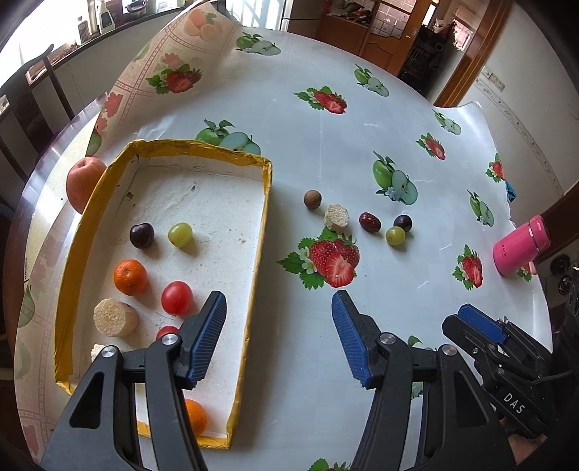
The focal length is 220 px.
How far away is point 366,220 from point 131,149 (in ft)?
0.993

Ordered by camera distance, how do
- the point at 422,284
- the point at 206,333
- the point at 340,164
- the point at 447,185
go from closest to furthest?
the point at 206,333 < the point at 422,284 < the point at 340,164 < the point at 447,185

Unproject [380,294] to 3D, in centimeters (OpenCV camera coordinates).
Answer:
(11.8, 6.5, 23.2)

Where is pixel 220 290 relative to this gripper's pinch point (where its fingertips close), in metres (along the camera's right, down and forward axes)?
(-0.056, 0.017, 0.078)

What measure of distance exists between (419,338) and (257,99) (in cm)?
39.6

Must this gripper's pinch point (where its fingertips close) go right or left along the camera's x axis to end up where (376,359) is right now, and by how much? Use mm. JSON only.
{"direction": "right", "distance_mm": 36}

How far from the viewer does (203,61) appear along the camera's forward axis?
0.291 meters

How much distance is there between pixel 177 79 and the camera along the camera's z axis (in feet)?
0.913

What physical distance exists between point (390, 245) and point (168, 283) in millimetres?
265

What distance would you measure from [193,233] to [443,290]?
12.92 inches

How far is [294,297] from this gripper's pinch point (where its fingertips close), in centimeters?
9.4

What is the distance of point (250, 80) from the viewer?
0.300 m

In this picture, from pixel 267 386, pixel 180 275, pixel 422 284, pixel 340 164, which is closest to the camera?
pixel 267 386

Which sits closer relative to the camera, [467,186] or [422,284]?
[422,284]

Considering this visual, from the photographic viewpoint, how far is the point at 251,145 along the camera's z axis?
0.278 m

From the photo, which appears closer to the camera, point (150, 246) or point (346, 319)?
point (346, 319)

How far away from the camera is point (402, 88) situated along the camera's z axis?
39.9cm

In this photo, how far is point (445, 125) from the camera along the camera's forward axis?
0.409 m

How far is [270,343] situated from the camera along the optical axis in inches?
7.73

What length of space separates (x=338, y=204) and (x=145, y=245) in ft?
0.763

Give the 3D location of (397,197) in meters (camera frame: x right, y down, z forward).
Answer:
(0.177, -0.060, 0.296)

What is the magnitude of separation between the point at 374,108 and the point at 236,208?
330 mm

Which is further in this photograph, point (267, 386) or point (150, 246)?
point (150, 246)

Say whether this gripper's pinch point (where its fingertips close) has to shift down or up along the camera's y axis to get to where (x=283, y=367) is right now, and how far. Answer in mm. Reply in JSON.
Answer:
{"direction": "down", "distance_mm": 89}

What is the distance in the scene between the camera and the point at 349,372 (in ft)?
0.617

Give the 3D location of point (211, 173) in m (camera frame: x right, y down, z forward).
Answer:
(-0.084, -0.080, 0.261)

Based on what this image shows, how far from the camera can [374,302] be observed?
22.7 cm
